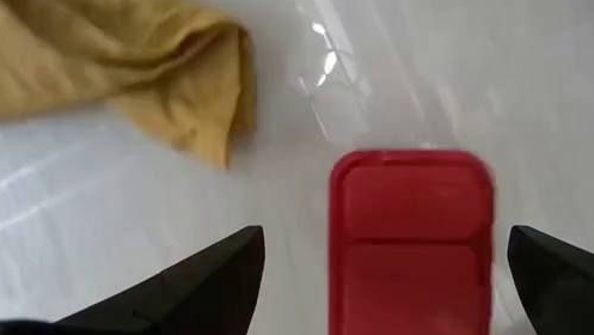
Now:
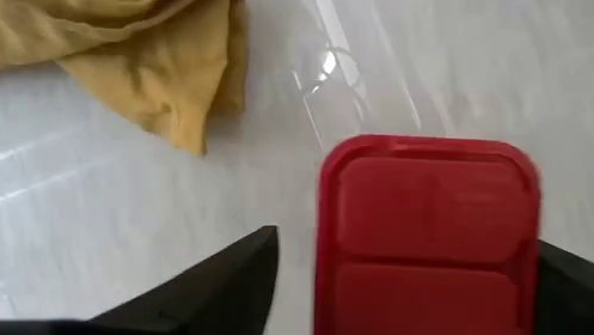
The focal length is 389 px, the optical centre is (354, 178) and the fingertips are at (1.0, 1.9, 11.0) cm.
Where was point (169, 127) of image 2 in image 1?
[197, 147]
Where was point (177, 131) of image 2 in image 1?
[204, 149]
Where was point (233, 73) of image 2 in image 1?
[245, 99]
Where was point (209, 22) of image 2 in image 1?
[223, 58]
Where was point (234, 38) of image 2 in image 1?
[244, 70]
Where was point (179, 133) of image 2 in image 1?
[206, 151]
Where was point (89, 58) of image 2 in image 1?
[128, 95]
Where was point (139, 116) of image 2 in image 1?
[172, 139]
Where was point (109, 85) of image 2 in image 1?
[146, 116]
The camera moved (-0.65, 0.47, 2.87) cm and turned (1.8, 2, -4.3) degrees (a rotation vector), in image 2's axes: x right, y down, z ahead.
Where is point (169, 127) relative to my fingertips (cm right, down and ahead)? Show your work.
Match in image 1: (197, 147)
Lens distortion: small
Corrected for the turn = (197, 147) rotated by (-1.8, -2, 4.3) degrees = (184, 147)
Parallax in y = 147 - 127 = 20 px
Pixels from centre = 147 - 178 = -31 px
Depth = (focal length * move down - pixels from centre * move ahead) / parallax = (389 * 0.47 - (-31) * 2.87) / 20 = (182.83 - (-88.97)) / 20 = 271.8 / 20 = 13.6 cm
Right of the camera = (x - centre x) * depth / focal length = (169 - 354) * 13.6 / 389 = -6.5 cm
Down from the camera = (y - centre y) * depth / focal length = (127 - 178) * 13.6 / 389 = -1.8 cm
From the fingertips = (right, down, depth) - fingertips = (-6.5, -1.8, 13.6) - (1.0, 1.9, 11.0) = (-7.5, -3.7, 2.6) cm
Would closing now pinch that exact spot? no
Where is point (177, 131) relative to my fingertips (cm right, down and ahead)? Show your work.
Match in image 1: (204, 149)
Lens distortion: small
Corrected for the turn = (204, 149) rotated by (-1.8, -2, 4.3) degrees = (191, 149)
Parallax in y = 149 - 131 = 18 px
Pixels from centre = 149 - 178 = -29 px
Depth = (focal length * move down - pixels from centre * move ahead) / parallax = (389 * 0.47 - (-29) * 2.87) / 18 = (182.83 - (-83.23)) / 18 = 266.06 / 18 = 14.8 cm
Right of the camera = (x - centre x) * depth / focal length = (177 - 354) * 14.8 / 389 = -6.7 cm
Down from the camera = (y - centre y) * depth / focal length = (131 - 178) * 14.8 / 389 = -1.8 cm
From the fingertips = (right, down, depth) - fingertips = (-6.7, -1.8, 14.8) - (1.0, 1.9, 11.0) = (-7.7, -3.7, 3.8) cm
Would closing now pinch that exact spot? no
